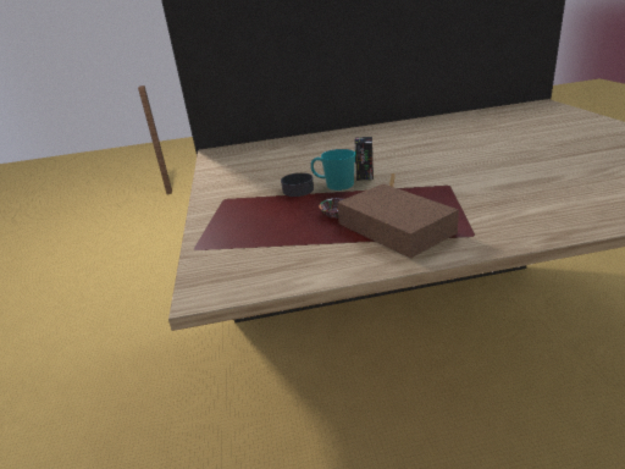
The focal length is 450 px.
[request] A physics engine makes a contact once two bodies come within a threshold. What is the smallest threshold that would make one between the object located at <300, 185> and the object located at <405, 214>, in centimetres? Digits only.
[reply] 20.9
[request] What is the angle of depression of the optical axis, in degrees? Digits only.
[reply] 28
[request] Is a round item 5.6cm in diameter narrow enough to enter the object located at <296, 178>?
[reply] yep
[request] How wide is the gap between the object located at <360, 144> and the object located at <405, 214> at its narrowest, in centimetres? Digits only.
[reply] 17.9
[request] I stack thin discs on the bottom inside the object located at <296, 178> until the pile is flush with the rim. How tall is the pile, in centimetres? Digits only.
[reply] 3.2
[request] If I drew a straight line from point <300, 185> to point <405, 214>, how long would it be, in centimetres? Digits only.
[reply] 37.9
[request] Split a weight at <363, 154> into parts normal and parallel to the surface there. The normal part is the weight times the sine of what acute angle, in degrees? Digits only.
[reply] 0
